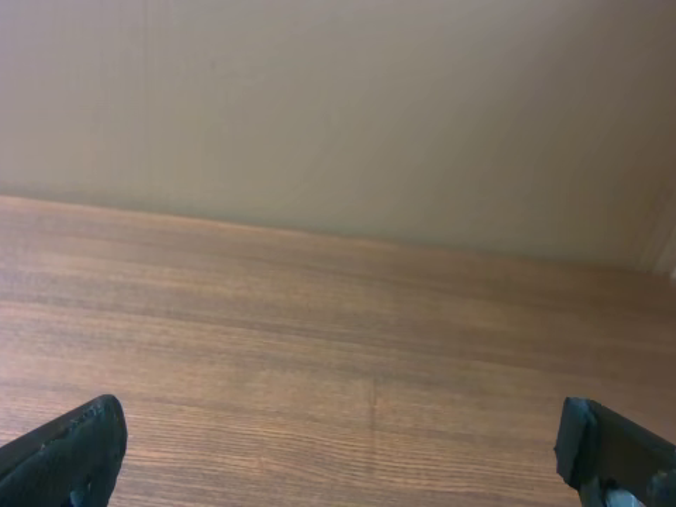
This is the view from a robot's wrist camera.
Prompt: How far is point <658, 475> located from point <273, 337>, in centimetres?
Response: About 36.6 centimetres.

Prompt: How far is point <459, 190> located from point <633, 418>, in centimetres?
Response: About 34.4 centimetres.

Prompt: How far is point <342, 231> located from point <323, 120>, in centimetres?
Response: About 15.6 centimetres.

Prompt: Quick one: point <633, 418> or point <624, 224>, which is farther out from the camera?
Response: The farther one is point <624, 224>.

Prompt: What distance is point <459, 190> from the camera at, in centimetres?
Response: I'd say 62.3 centimetres.

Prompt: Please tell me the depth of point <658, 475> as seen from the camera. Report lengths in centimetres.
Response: Depth: 6.7 centimetres.

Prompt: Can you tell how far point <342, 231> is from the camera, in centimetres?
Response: Point <342, 231> sits about 64.9 centimetres away.

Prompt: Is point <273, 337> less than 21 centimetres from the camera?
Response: no

